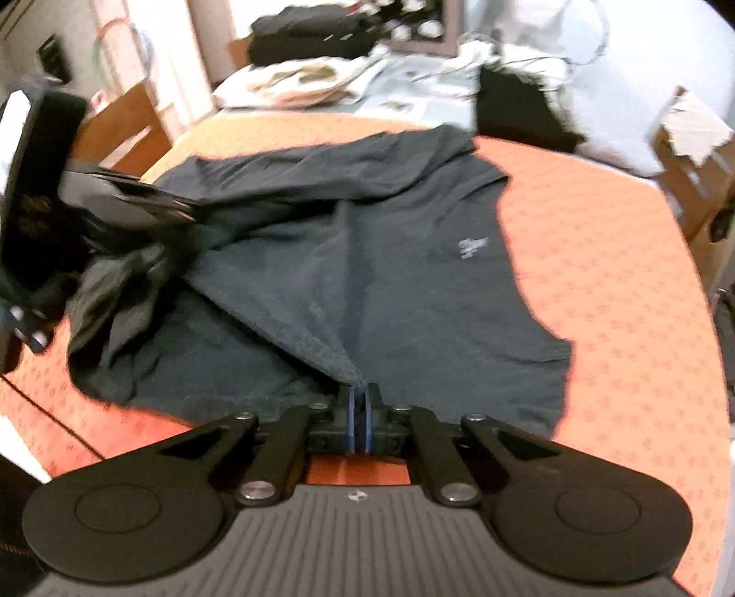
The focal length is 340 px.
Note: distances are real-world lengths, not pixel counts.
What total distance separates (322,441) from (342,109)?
21.93 inches

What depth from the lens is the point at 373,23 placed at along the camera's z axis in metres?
0.504

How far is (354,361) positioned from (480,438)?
0.169m

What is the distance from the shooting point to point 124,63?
184.6 cm

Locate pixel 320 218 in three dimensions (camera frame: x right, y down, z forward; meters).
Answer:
(-0.038, -0.087, 0.317)

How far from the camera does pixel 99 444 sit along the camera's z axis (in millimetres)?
210

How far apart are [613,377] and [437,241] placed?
0.197m

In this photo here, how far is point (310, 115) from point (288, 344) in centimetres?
44.9

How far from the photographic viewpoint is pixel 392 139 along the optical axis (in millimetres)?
376

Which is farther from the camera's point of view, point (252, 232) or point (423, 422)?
point (252, 232)

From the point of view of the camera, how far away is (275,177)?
0.368m

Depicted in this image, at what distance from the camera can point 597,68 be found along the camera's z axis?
56.5 cm

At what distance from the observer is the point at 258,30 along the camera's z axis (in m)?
0.477

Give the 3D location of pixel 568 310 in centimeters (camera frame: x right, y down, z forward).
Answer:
(17.9, 0.1, 25.6)

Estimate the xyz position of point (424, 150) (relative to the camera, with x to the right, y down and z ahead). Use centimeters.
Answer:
(7.3, -18.1, 35.6)

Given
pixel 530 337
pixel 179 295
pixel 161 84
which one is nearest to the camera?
pixel 530 337

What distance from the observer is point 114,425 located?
8.69 inches

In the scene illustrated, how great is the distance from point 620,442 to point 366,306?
0.757ft

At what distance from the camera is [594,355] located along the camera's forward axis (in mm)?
229

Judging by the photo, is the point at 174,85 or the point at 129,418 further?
the point at 174,85

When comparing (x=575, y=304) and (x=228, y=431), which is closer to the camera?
(x=228, y=431)

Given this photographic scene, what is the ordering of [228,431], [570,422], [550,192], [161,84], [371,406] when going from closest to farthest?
[228,431], [371,406], [570,422], [550,192], [161,84]

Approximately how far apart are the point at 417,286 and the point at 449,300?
0.093ft
